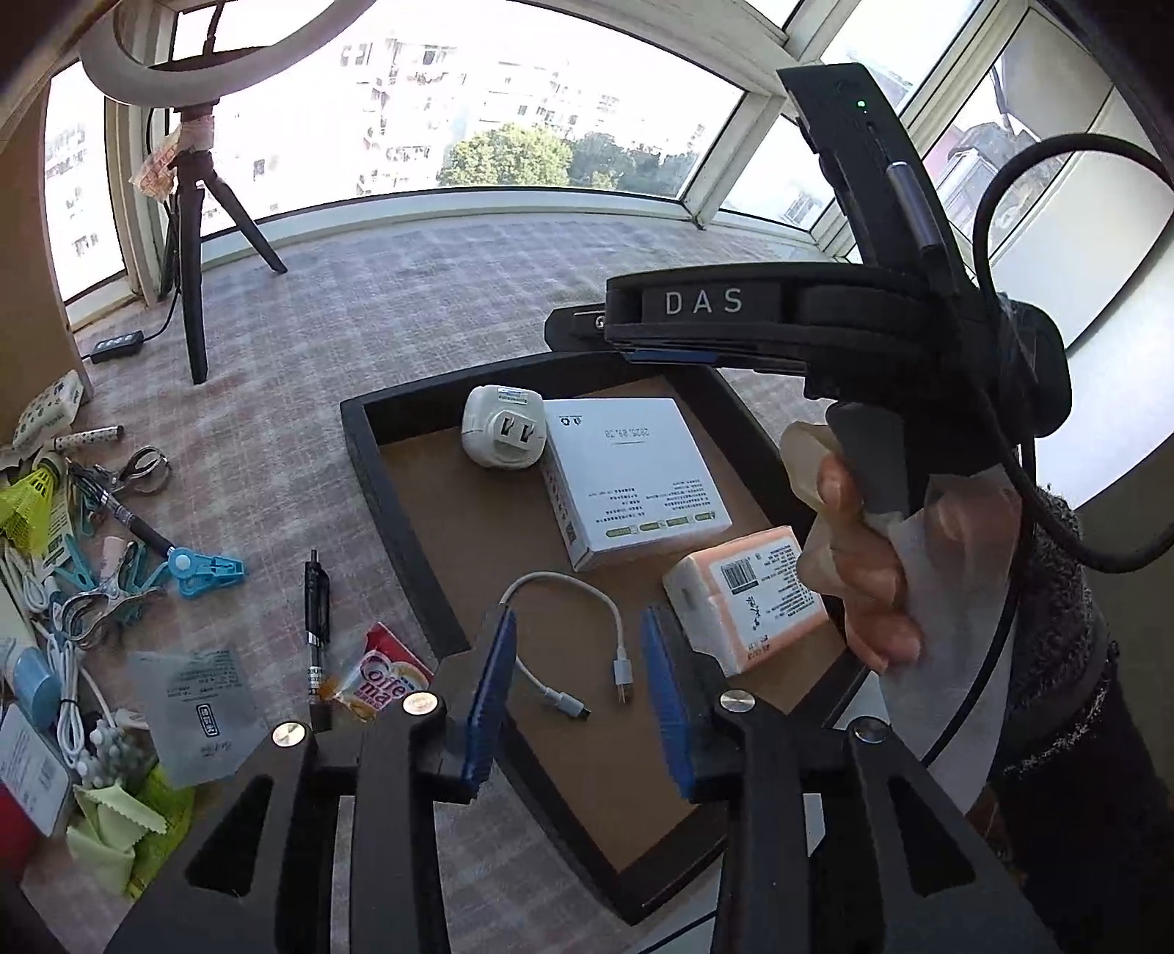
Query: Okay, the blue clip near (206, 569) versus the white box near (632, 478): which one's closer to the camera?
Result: The blue clip is in front.
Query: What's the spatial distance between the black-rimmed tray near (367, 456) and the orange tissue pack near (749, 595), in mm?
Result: ~257 mm
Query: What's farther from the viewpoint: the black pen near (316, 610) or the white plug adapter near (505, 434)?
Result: The white plug adapter is further away.
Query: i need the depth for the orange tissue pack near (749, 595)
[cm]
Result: I'd say 28.3 cm.
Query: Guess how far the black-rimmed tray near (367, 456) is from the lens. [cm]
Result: 24.0 cm.
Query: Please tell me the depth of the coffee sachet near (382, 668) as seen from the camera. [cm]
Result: The camera is 22.7 cm from the coffee sachet near (382, 668).
